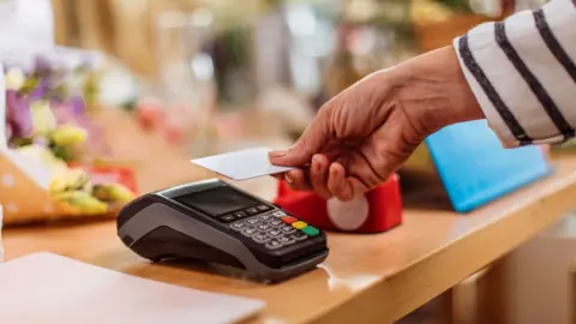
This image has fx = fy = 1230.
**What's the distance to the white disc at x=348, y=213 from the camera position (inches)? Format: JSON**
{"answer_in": 39.8}

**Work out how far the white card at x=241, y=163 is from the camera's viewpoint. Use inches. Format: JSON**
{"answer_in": 37.6}

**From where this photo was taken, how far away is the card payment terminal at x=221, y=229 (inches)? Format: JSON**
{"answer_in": 34.5}

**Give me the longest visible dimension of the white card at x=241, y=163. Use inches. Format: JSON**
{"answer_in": 3.1}

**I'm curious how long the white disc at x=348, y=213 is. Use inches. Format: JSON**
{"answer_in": 1.3}

